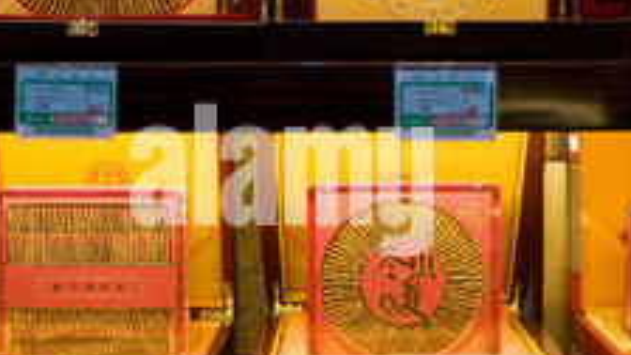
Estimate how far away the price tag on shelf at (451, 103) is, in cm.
118.0
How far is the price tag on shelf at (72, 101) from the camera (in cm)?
118.3
